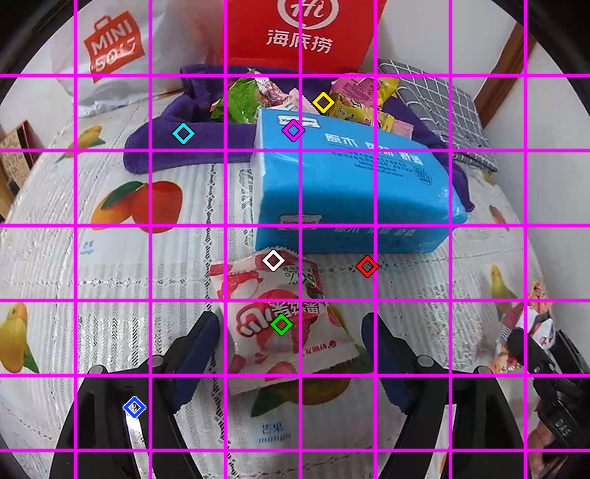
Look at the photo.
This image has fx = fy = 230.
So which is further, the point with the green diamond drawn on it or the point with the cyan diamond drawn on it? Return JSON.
{"estimate": "point with the cyan diamond drawn on it"}
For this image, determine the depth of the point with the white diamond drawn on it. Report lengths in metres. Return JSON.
{"estimate_m": 0.130}
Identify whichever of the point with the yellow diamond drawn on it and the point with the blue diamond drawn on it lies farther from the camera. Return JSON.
{"estimate": "point with the yellow diamond drawn on it"}
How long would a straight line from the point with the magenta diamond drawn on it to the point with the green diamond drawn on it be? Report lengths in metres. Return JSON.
{"estimate_m": 0.110}
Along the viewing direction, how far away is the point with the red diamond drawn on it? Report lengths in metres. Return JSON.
{"estimate_m": 0.157}
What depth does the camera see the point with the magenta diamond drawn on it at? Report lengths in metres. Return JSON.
{"estimate_m": 0.121}
